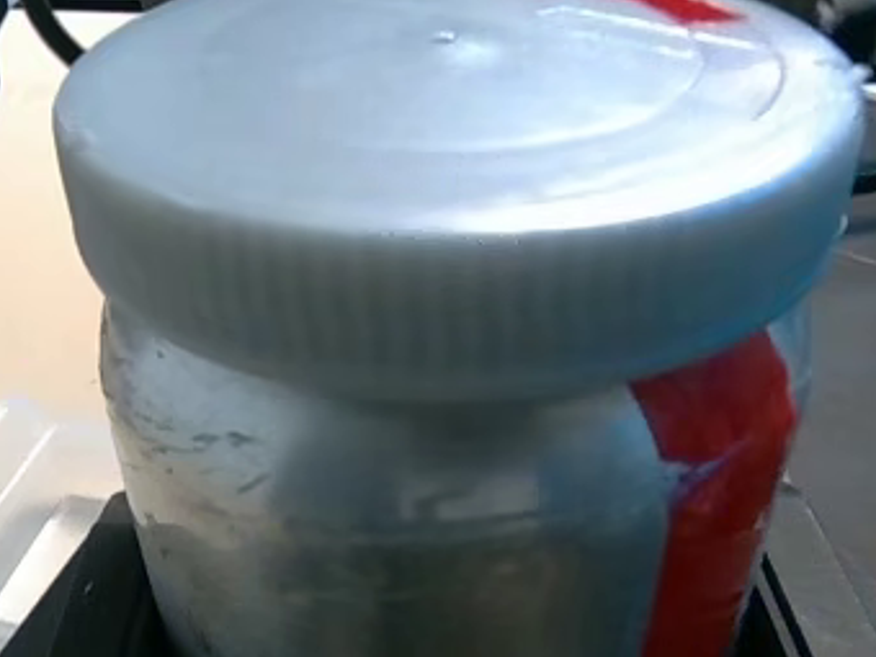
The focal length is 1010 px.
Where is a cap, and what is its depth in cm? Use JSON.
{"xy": [372, 176], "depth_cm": 6.5}
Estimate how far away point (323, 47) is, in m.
0.082
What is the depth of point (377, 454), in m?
0.070
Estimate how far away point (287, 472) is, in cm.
7.2
